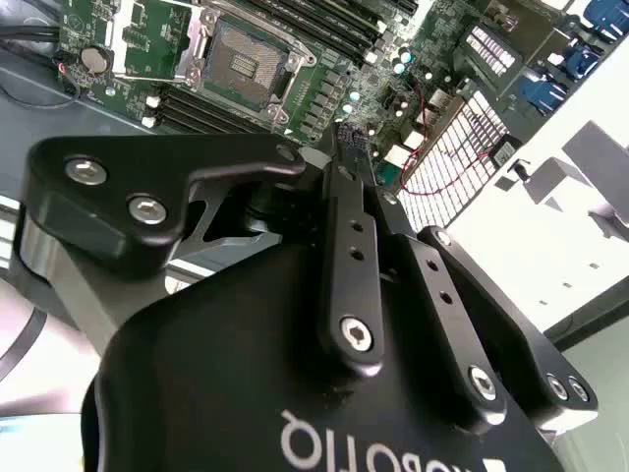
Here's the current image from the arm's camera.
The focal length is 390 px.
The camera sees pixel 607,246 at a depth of 45 centimetres.
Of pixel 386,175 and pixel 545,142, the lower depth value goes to pixel 545,142.
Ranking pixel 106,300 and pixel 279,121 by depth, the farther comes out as pixel 279,121.
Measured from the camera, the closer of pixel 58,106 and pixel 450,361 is pixel 450,361.
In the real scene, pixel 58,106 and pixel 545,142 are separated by 36 centimetres, point to point.
